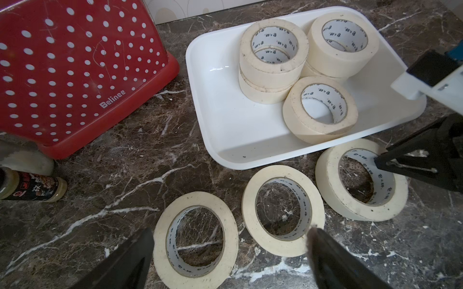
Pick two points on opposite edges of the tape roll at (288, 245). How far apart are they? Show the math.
Actual size ≈ 11.4 cm
Opposite edges: (258, 244), (306, 175)
Apparent size = √((306 - 258)² + (244 - 175)²) = 84 px
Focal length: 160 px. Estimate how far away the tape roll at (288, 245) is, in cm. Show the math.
Depth = focal length · actual size / apparent size = 160 · 11.4 / 84 = 21.7 cm
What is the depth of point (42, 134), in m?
0.239
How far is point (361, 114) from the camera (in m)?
0.320
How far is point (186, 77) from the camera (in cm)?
35.6
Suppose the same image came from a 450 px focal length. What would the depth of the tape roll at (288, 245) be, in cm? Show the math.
Depth = focal length · actual size / apparent size = 450 · 11.4 / 84 = 61.1 cm
